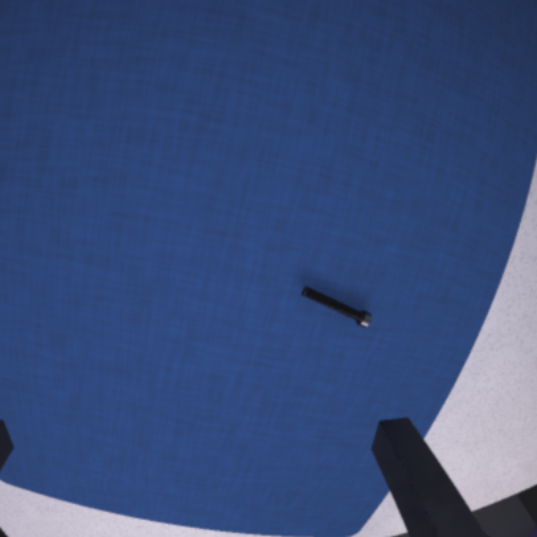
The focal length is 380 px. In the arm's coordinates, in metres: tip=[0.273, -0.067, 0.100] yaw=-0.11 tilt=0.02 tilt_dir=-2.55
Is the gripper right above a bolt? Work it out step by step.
Bolt: at (339, 307)
Where the gripper would land: (203, 292)
Offset right in the image ≈ 0.073 m
Offset up in the image ≈ -0.007 m
Image right, in the arm's axes = (cos(yaw), sin(yaw)) = (cos(-0.11), sin(-0.11)) = (0.994, -0.110)
Image up, in the arm's axes = (-sin(yaw), cos(yaw)) = (0.110, 0.994)
Move = offset right × image right + offset up × image up = 0.073 × (0.994, -0.110) + (-0.007) × (0.110, 0.994) = (0.072, -0.015) m
New position = tip + move = (0.273, -0.067) + (0.072, -0.015) = (0.345, -0.082) m
Length of the move = √(0.072² + (-0.015)²) = 0.074 m
Lined up (within 0.02 m)? 0.074 ≥ 0.02, so no
